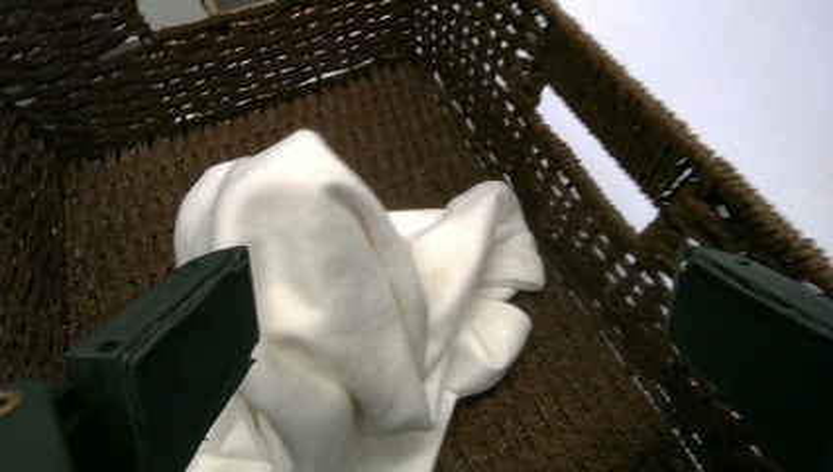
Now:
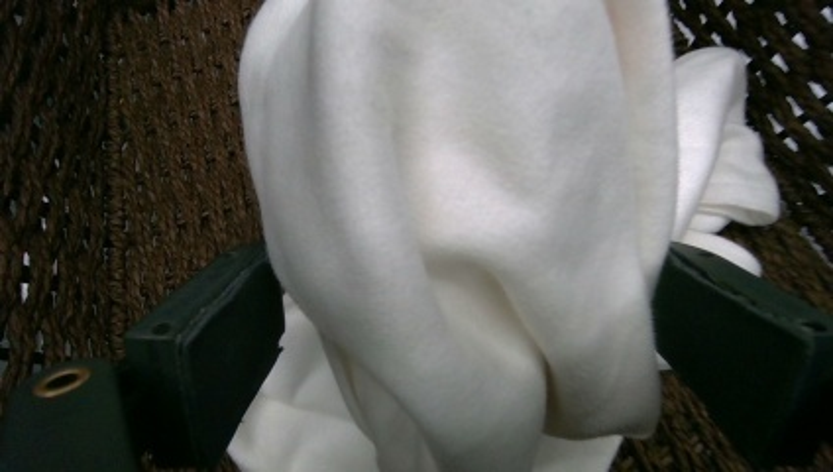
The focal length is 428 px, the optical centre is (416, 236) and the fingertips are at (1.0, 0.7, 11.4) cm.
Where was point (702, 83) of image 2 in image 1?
[476, 208]
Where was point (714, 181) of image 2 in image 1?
[502, 265]
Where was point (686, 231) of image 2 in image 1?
[483, 300]
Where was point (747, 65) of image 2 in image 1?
[512, 189]
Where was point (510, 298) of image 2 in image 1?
[316, 354]
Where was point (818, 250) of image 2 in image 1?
[578, 303]
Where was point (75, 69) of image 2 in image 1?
[41, 215]
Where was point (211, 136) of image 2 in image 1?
[152, 256]
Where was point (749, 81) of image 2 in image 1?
[520, 196]
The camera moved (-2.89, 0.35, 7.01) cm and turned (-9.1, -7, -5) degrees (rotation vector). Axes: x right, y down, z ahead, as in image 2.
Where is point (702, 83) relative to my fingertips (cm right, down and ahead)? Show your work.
In image 1: (476, 208)
Lens distortion: small
With the camera's turn undone = (476, 208) rotated by (9.1, 7, 5) degrees = (538, 145)
Shift in x = 538 − 702 = -164 px
Pixels from centre = 538 − 416 = 122 px
Depth = (focal length × move right − pixels from centre × move ahead) / shift = (428 × (-2.89) − 122 × 7.01) / (-164) = (-1236.92 − 855.22) / (-164) = -2092.14 / (-164) = 12.8 cm
Right of the camera = (x − centre x) × depth / focal length = (702 − 416) × 12.8 / 428 = 8.6 cm
Down from the camera = (y − centre y) × depth / focal length = (83 − 236) × 12.8 / 428 = -4.6 cm
Offset = (right, down, depth) − fingertips = (8.6, -4.6, 12.8) − (1.0, 0.7, 11.4) = (7.6, -5.3, 1.4) cm
Between the fingers? no
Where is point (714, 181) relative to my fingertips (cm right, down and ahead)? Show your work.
In image 1: (502, 265)
Lens distortion: small
With the camera's turn undone = (502, 265) rotated by (9.1, 7, 5) degrees = (558, 207)
Shift in x = 558 − 714 = -156 px
Pixels from centre = 558 − 416 = 142 px
Depth = (focal length × move right − pixels from centre × move ahead) / shift = (428 × (-2.89) − 142 × 7.01) / (-156) = (-1236.92 − 995.42) / (-156) = -2232.34 / (-156) = 14.3 cm
Right of the camera = (x − centre x) × depth / focal length = (714 − 416) × 14.3 / 428 = 10.0 cm
Down from the camera = (y − centre y) × depth / focal length = (181 − 236) × 14.3 / 428 = -1.8 cm
Offset = (right, down, depth) − fingertips = (10.0, -1.8, 14.3) − (1.0, 0.7, 11.4) = (9.0, -2.5, 2.9) cm
Between the fingers? no
